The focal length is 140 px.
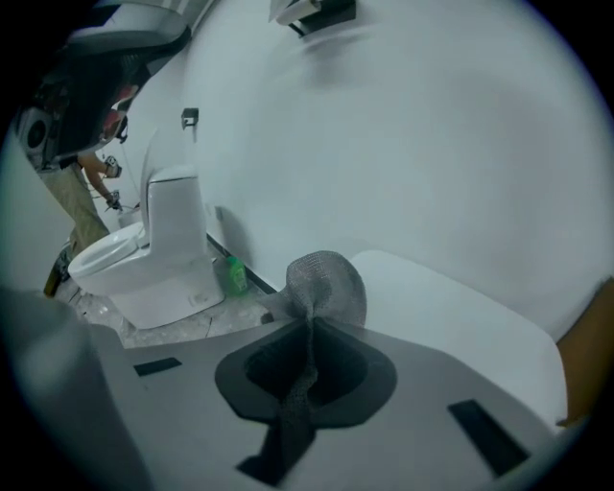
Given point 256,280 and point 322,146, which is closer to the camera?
point 322,146

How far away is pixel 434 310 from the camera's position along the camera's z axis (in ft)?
0.42

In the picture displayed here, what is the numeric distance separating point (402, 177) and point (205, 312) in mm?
915

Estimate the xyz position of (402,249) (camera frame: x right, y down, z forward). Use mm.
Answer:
(191, 9, 268)

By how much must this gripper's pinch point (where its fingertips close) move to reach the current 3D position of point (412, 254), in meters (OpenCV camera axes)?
(0.214, -0.034, 0.151)

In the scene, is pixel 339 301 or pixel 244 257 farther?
pixel 244 257

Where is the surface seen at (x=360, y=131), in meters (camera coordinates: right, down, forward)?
(0.101, -0.225, 0.235)

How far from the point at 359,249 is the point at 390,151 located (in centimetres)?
21.7

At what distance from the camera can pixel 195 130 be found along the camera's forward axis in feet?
2.44

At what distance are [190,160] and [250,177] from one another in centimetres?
104.4

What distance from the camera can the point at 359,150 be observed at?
0.25 meters

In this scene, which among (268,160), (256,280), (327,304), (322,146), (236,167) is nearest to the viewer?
(327,304)

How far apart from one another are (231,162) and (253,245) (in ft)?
1.29

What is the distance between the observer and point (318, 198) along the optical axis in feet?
1.17

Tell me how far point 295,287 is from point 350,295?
0.161 feet

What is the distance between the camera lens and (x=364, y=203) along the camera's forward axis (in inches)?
11.40

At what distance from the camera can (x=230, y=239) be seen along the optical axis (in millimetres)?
808

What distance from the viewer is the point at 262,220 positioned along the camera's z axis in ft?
1.75

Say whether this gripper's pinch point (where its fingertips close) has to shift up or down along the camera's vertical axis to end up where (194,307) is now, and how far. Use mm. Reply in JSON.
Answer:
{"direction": "down", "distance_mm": 256}

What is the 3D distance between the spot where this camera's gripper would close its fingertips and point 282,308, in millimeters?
19

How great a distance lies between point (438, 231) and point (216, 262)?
3.809 feet

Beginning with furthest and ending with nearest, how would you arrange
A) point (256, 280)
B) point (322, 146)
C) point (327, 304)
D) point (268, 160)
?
1. point (256, 280)
2. point (268, 160)
3. point (322, 146)
4. point (327, 304)

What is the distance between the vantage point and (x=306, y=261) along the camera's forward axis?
127mm

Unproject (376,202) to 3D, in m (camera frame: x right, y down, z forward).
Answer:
(0.136, -0.086, 0.272)

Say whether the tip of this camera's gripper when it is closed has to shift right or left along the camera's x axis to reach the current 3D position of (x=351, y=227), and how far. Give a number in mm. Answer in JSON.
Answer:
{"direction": "right", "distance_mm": 105}

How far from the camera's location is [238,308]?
2.148 feet

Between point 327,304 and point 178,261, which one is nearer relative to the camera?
point 327,304
